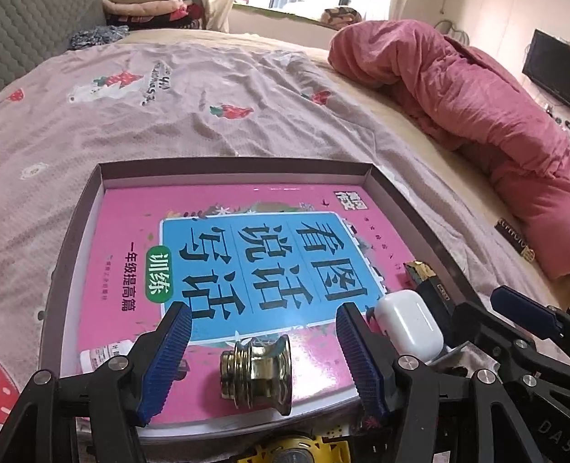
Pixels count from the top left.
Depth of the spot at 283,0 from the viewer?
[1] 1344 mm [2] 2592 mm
[2] 2592 mm

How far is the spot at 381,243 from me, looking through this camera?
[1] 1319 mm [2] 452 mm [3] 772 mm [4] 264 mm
[4] 264 mm

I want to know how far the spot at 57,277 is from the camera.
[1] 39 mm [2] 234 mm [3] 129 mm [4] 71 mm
[3] 129 mm

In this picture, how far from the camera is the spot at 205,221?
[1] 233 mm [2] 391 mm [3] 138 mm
[1] 233 mm

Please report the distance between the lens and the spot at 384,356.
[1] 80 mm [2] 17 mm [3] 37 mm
[1] 80 mm

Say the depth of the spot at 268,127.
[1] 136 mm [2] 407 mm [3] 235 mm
[2] 407 mm

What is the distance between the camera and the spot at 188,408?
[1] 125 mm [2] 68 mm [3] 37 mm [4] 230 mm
[1] 125 mm

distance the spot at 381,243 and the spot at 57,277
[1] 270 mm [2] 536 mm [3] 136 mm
[1] 270 mm

